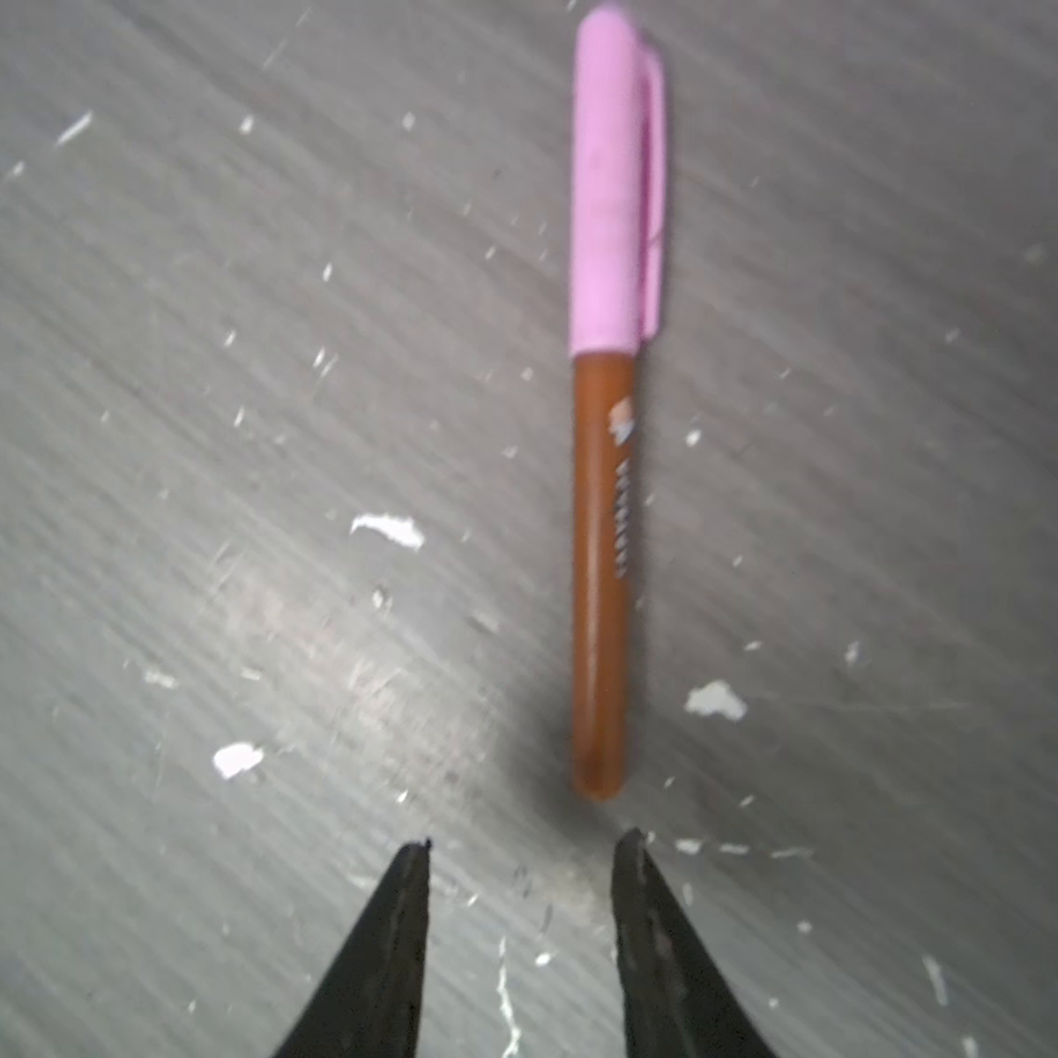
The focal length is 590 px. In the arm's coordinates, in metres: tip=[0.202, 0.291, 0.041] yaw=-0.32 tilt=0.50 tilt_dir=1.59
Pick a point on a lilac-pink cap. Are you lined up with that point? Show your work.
Lilac-pink cap: at (609, 183)
Spot straight below the gripper: (546, 790)
Error right in the image: about 0.014 m
Error up in the image: about 0.110 m
Image right, in the arm's axes = (cos(yaw), sin(yaw)) = (cos(-0.32), sin(-0.32)) = (0.949, -0.315)
Image up, in the arm's axes = (-sin(yaw), cos(yaw)) = (0.315, 0.949)
Move = error right * image right + error up * image up = 0.014 * (0.949, -0.315) + 0.110 * (0.315, 0.949) = (0.048, 0.100) m
Target = tip + move = (0.202, 0.291) + (0.048, 0.100) = (0.250, 0.391) m
Length of the move = sqrt(0.048^2 + 0.100^2) = 0.111 m
Lined up (within 0.02 m)? 0.111 >= 0.02, so no
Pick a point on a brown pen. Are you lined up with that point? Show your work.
Brown pen: at (603, 567)
Spot straight below the gripper: (546, 790)
Error right in the image: about 0.013 m
Error up in the image: about 0.044 m
Image right, in the arm's axes = (cos(yaw), sin(yaw)) = (cos(-0.32), sin(-0.32)) = (0.949, -0.315)
Image up, in the arm's axes = (-sin(yaw), cos(yaw)) = (0.315, 0.949)
Move = error right * image right + error up * image up = 0.013 * (0.949, -0.315) + 0.044 * (0.315, 0.949) = (0.026, 0.038) m
Target = tip + move = (0.202, 0.291) + (0.026, 0.038) = (0.228, 0.329) m
Length of the move = sqrt(0.026^2 + 0.038^2) = 0.046 m
Lined up (within 0.02 m)? 0.046 >= 0.02, so no
